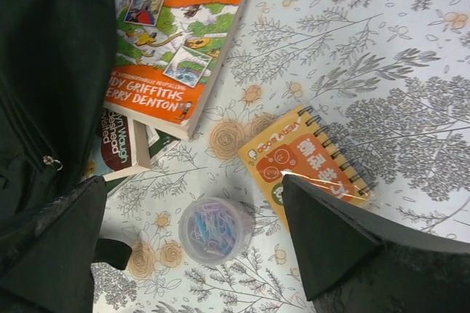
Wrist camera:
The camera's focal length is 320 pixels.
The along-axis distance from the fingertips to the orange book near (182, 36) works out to 221 millimeters.
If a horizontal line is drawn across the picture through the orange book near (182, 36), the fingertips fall below it.
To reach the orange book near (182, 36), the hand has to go left.
